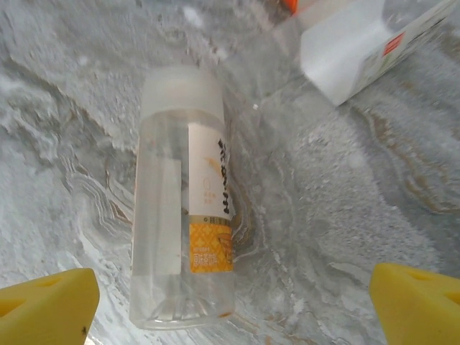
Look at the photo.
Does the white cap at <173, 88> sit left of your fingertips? Yes
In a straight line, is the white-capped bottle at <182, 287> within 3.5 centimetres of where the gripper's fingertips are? No
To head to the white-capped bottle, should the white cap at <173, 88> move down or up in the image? Down
